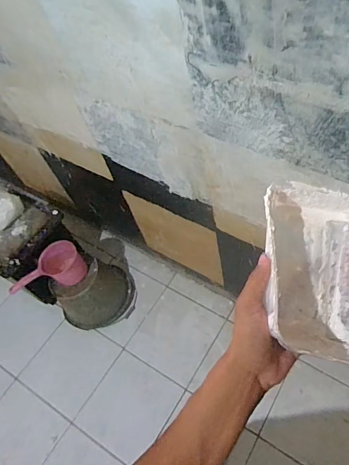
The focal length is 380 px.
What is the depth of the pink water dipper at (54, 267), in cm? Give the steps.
Edges: (14, 284), (87, 275)
Actual size ≈ 26.7 cm
Size in pixels = √((87 − 14)² + (284 − 275)²) = 74 px
Distance from the camera = focal length × actual size / size in pixels = 380 × 26.7 / 74 = 137.1 cm
